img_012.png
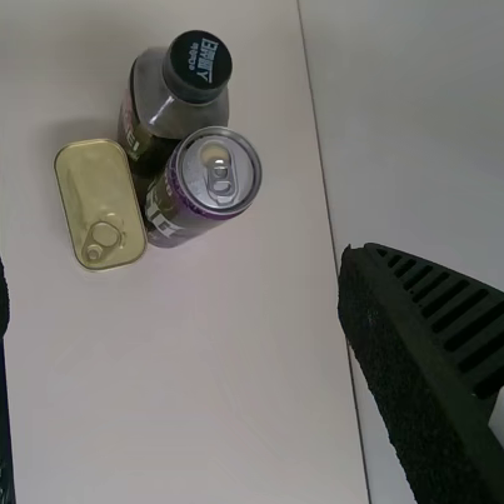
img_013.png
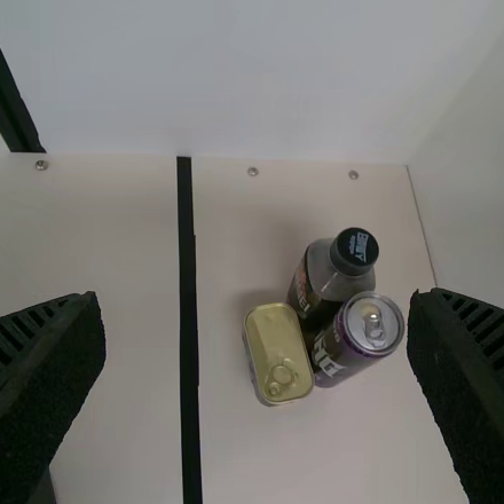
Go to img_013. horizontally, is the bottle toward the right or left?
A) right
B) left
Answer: A
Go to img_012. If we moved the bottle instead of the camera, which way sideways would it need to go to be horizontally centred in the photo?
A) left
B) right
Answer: B
